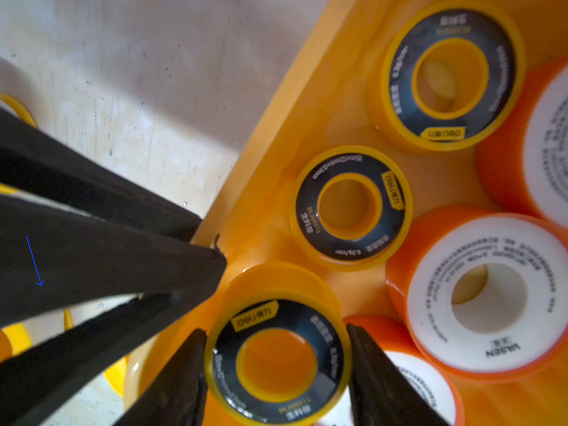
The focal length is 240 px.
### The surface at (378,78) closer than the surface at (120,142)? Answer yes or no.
Yes.

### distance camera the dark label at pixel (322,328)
8.8 centimetres.

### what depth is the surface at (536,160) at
9.8 centimetres.

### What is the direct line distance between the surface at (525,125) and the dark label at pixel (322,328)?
10.8 centimetres.

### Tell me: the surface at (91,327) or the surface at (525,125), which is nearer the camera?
The surface at (91,327).

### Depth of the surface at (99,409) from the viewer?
17.4 centimetres.

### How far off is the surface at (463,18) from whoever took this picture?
9.4 centimetres.

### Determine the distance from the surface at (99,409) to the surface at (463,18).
30.1 centimetres.

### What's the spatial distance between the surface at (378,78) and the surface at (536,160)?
7.0 centimetres.

